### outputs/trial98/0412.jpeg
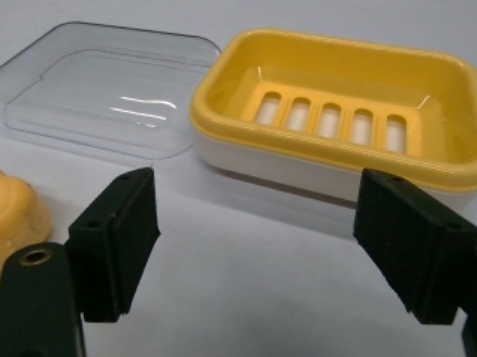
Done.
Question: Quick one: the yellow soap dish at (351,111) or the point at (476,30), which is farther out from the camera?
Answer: The point at (476,30) is the more distant one.

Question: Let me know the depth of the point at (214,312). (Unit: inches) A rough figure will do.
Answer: It's about 5 inches away.

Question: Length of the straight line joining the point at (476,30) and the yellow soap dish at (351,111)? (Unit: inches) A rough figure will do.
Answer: I'd say 7 inches.

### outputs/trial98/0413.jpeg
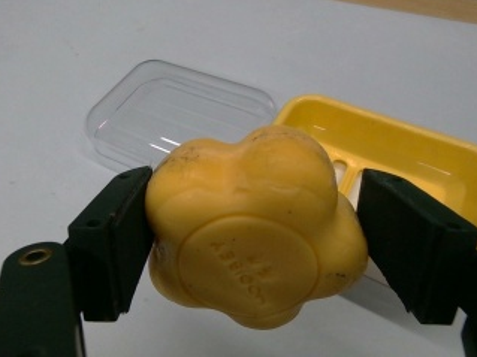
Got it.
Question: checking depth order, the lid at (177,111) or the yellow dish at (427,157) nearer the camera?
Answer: Going with the yellow dish.

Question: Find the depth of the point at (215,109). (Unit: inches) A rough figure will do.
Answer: Looks like 10 inches.

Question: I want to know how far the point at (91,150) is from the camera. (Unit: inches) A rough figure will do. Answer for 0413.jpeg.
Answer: Roughly 10 inches.

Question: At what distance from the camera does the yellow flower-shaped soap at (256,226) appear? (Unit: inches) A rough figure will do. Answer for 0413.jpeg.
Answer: Somewhere near 3 inches.

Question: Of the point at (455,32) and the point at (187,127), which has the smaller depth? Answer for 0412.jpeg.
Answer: The point at (187,127).

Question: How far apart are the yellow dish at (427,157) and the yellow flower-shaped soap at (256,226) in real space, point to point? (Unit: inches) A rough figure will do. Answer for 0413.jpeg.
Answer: I'd say 7 inches.

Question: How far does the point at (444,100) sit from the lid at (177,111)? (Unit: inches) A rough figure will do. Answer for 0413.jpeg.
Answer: Roughly 8 inches in a straight line.

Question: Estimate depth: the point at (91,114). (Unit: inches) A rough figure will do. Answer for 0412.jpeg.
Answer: Somewhere near 8 inches.

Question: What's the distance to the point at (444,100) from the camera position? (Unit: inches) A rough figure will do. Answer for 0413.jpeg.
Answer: Looks like 10 inches.

